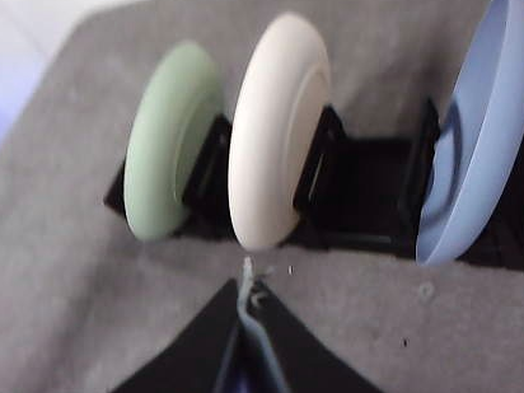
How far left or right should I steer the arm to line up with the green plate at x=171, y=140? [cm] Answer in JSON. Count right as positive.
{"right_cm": -6.4}
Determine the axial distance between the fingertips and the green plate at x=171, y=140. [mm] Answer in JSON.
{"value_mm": 358}
